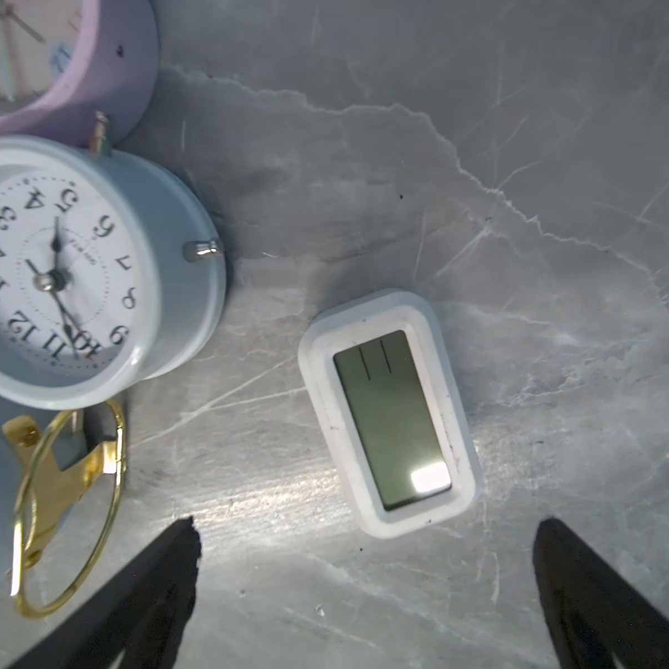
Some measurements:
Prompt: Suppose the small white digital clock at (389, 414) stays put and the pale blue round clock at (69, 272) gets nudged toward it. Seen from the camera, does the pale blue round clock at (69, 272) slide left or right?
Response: Right

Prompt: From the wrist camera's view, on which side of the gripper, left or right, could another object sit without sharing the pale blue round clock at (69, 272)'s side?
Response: Right

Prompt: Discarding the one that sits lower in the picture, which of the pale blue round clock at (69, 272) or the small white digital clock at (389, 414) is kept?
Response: The pale blue round clock

